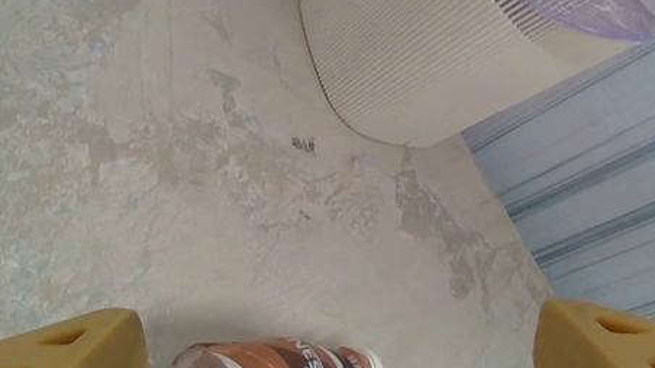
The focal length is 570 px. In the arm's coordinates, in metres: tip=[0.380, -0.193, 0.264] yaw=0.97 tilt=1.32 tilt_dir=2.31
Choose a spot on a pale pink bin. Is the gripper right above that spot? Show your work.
Pale pink bin: at (452, 23)
Where the gripper would land: below the picture
Gap right in the picture ~ 0.173 m
Gap up in the picture ~ 0.311 m
Picture right, in the arm's axes = (cos(yaw), sin(yaw)) = (cos(0.97), sin(0.97)) = (0.565, 0.825)
Picture up, in the arm's axes = (-sin(yaw), cos(yaw)) = (-0.825, 0.565)
Move = gap right * picture right + gap up * picture up = 0.173 * (0.565, 0.825) + 0.311 * (-0.825, 0.565) = (-0.159, 0.318) m
Goal = tip + move = (0.380, -0.193) + (-0.159, 0.318) = (0.221, 0.125) m
Length of the move = sqrt((-0.159)**2 + 0.318**2) = 0.356 m
Lined up (within 0.02 m)? 0.356 >= 0.02, so no
